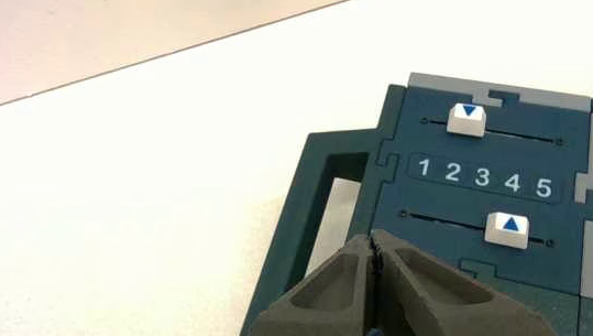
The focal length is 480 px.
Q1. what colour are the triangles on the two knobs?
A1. the triangles are blue.

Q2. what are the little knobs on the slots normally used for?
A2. sliding along to set a position

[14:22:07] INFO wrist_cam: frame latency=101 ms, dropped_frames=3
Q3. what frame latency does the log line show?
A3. 101 ms

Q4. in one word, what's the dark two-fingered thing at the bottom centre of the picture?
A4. gripper

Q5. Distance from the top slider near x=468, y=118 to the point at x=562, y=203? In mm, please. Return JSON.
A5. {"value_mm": 62}

